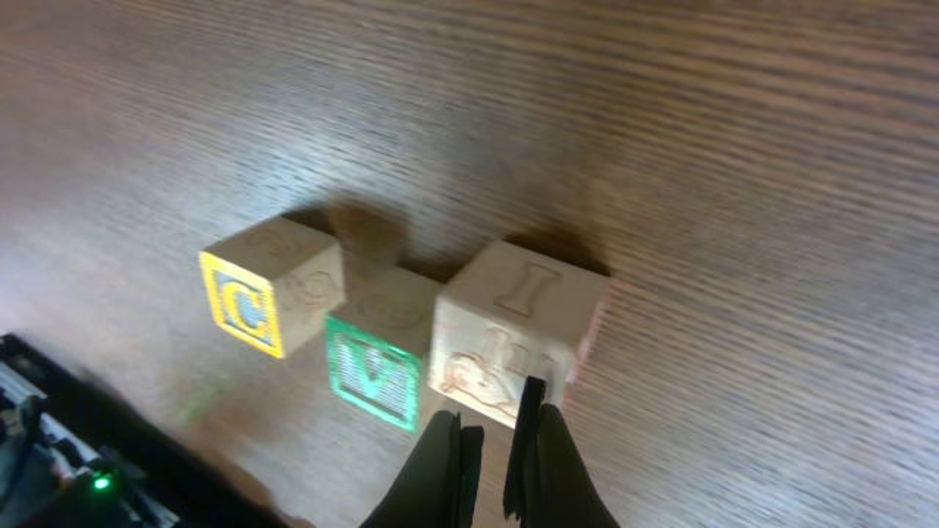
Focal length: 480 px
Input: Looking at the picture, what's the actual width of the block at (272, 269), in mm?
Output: 46 mm.
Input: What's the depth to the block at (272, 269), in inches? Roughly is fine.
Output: 5 in.
